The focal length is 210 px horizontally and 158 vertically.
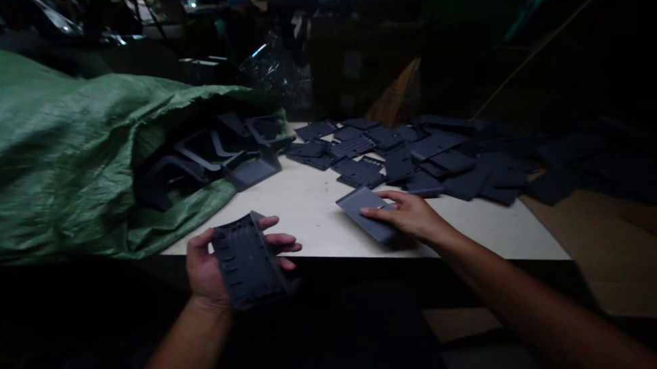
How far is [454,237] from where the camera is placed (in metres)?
0.306

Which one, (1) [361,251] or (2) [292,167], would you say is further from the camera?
(2) [292,167]

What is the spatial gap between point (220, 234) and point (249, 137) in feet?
1.380

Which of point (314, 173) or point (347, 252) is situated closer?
point (347, 252)

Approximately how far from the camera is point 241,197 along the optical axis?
48.8 centimetres

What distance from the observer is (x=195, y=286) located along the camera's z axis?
0.236m

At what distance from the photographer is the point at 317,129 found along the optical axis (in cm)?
71.1

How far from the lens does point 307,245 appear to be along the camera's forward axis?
40.6 centimetres

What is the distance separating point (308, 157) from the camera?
1.976 ft

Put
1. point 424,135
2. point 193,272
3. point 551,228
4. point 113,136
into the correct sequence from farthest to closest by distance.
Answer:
point 424,135 > point 551,228 > point 113,136 > point 193,272

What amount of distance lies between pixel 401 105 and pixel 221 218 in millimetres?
616

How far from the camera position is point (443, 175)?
0.509 m

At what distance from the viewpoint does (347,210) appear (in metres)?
0.409

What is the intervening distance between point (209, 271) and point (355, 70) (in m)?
0.736

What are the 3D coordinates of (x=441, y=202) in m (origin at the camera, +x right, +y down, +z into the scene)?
(0.250, 0.055, 0.499)

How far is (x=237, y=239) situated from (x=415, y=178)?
0.423 meters

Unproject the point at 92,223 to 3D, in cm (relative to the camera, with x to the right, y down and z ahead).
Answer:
(-35.1, 7.6, 28.3)

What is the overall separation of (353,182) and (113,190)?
46.8 centimetres

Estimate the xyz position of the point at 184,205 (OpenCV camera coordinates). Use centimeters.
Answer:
(-30.6, 6.0, 42.4)

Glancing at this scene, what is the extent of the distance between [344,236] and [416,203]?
6.29 inches

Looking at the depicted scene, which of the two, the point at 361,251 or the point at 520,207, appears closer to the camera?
the point at 361,251

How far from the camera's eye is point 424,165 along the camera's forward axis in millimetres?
527

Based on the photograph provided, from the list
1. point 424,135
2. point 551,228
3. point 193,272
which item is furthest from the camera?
point 424,135
